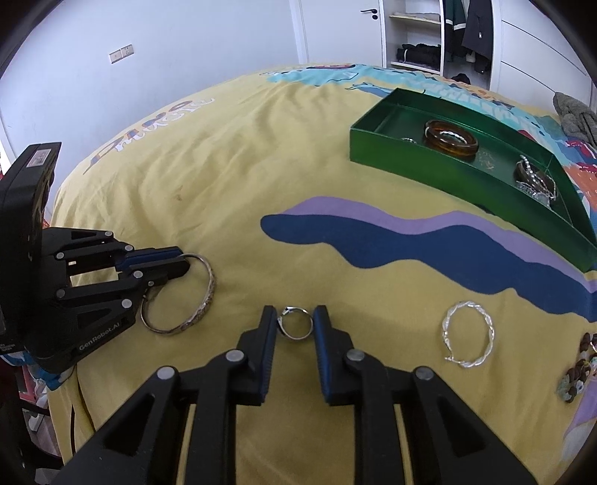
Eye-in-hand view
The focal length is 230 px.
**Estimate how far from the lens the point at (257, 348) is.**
8.6 centimetres.

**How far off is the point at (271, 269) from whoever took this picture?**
The depth is 14.2 centimetres.

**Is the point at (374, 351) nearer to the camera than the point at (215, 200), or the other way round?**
That's the point at (374, 351).

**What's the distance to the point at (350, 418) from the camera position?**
Maybe 8.4 centimetres.

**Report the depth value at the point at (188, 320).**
It's 12.9 centimetres away.

